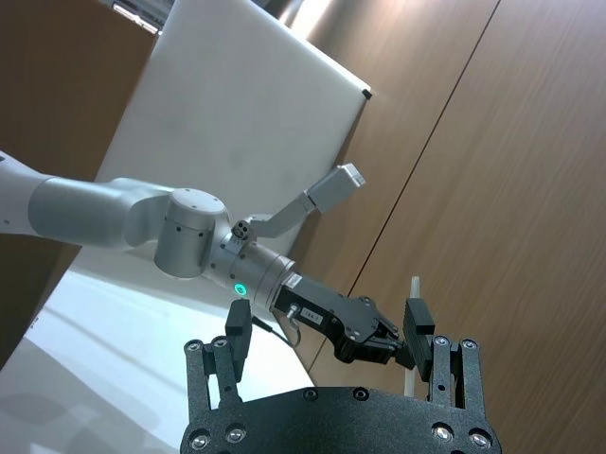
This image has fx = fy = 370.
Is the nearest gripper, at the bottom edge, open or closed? The nearest gripper is open, with its fingers spread wide apart.
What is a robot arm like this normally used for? It is normally used to pick up, hold and move objects.
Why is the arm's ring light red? It isn't red; it's teal green.
Please tell me the depth of the small pale label at <315, 318> as seen from the camera. Answer in centimetres. 35.2 cm
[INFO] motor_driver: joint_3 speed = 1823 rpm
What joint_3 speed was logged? The logged joint_3 speed was 1823 rpm.
Is the point at <300, 377> more than 150 cm from where the picture was taken? Write 1 for yes and 0 for no. 0
Which object has the greater depth, the point at <243, 190> or the point at <54, 19>? the point at <243, 190>
